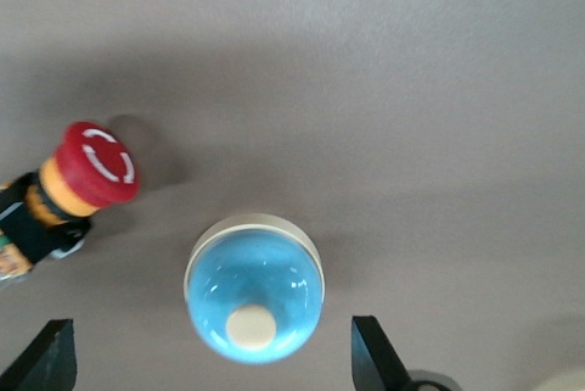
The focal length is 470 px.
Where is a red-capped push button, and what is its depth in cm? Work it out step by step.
Pixel: (96, 165)
Edges: (64, 134), (130, 200)
Span in the image = √((130 - 64)² + (200 - 134)²) = 93 px
True span ≈ 3.7 cm
Depth = focal length × true span / span in the image = 470 × 3.7 / 93 = 18.7 cm
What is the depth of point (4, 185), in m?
0.202
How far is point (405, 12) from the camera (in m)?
0.191
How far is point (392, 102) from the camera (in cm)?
20.0
